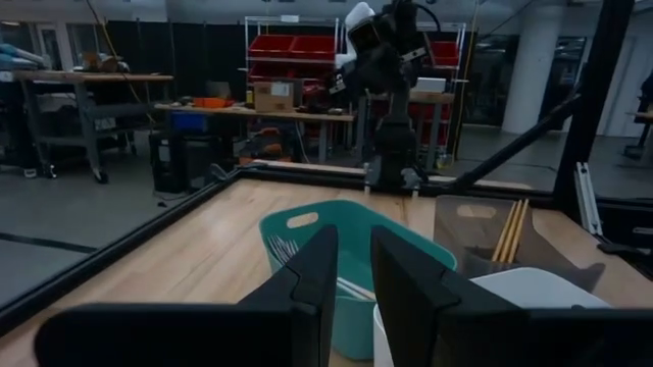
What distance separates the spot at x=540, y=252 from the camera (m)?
About 0.44 metres.

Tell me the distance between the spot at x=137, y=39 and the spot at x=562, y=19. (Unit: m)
About 5.33 metres.

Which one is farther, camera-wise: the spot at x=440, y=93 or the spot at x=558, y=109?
The spot at x=440, y=93.

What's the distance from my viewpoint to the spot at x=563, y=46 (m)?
About 4.37 metres.

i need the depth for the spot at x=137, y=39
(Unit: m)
About 3.84 metres.

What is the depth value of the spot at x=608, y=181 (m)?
About 3.33 metres.

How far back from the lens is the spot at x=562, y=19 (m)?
About 4.25 metres.

